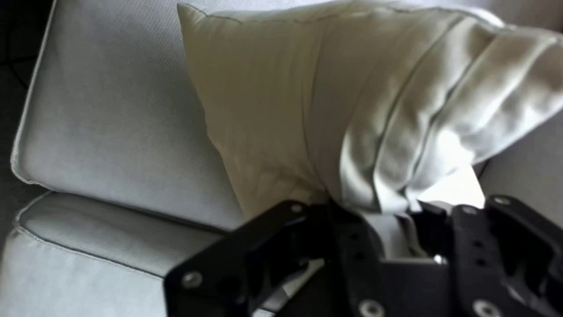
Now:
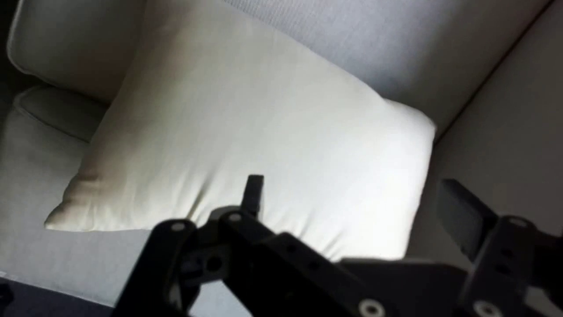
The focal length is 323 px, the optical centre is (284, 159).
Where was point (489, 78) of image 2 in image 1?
hidden
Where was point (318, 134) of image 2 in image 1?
hidden
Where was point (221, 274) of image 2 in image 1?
on the gripper
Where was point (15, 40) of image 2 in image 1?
[19, 153]
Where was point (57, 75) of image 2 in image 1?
[61, 182]
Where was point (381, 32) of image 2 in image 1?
hidden
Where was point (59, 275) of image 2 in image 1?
out of view
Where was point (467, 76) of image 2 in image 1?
hidden
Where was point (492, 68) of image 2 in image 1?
hidden
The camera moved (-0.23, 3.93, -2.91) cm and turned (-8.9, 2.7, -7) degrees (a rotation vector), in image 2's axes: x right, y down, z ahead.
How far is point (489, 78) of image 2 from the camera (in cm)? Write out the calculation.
In image 1: hidden, so can't triangulate
Estimated depth: about 49.4 cm
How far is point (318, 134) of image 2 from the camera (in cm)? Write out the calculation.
In image 1: hidden, so can't triangulate
Estimated depth: about 32.9 cm
